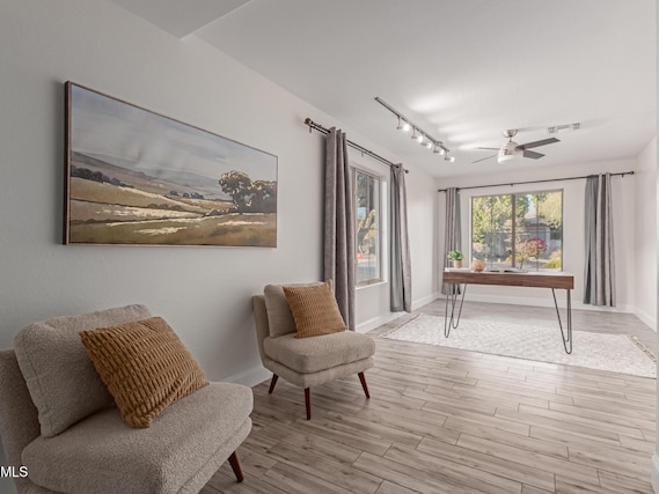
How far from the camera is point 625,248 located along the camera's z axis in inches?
241

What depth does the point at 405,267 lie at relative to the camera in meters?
5.47

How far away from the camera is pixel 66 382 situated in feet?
4.26

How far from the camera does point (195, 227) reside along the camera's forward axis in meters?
2.38

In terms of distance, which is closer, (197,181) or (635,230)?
(197,181)

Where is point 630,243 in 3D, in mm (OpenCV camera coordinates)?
(4962, -57, 6100)

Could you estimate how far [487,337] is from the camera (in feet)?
14.6

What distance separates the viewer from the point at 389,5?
2121 millimetres

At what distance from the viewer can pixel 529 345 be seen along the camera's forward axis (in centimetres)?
410

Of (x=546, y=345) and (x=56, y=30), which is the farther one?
(x=546, y=345)

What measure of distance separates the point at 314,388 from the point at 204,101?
7.63ft

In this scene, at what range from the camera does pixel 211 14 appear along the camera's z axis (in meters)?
2.06

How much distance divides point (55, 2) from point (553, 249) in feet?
24.8

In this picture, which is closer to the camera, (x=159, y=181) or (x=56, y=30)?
(x=56, y=30)

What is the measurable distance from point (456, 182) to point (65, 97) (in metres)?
7.05

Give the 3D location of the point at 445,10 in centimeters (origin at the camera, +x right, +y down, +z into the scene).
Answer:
(69, -142, 218)

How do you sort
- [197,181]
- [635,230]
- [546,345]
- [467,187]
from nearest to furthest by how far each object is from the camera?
1. [197,181]
2. [546,345]
3. [635,230]
4. [467,187]

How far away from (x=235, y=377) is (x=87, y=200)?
164 cm

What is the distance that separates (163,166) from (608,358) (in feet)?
14.4

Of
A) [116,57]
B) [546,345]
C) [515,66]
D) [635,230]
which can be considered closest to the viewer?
[116,57]

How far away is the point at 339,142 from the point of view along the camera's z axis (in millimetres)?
3796

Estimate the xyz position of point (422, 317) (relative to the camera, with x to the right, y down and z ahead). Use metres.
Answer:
(1.44, 1.10, 5.63)

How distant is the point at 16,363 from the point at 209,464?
812mm
